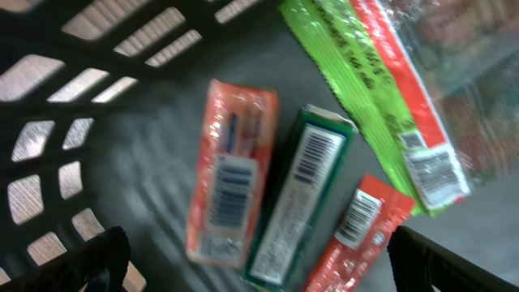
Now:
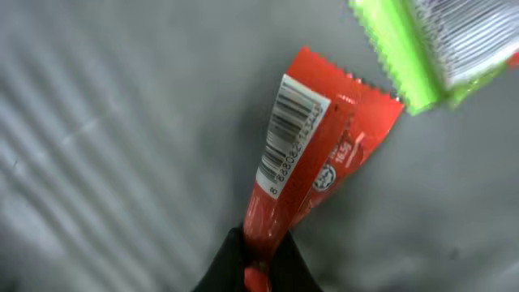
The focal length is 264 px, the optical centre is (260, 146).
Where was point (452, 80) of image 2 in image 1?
[435, 206]
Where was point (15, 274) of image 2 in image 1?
out of view
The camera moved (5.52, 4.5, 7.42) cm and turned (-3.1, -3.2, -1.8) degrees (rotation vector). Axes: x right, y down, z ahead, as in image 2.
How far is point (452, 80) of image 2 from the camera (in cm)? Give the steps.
Same point in image 1: (435, 206)
Lens distortion: small
Corrected for the turn = (435, 206) rotated by (3.1, 3.2, 1.8) degrees = (453, 199)
Parallax in y = 199 - 80 = 119 px
Pixels from centre = 199 - 146 = 53 px
Depth = (focal length * move down - pixels from centre * move ahead) / parallax = (264 * 4.5 - 53 * 7.42) / 119 = (1188 - 393.26) / 119 = 794.74 / 119 = 6.7 cm
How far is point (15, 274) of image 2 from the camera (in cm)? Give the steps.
Same point in image 1: out of view, so can't triangulate
Depth by eye ≈ 10.4 cm
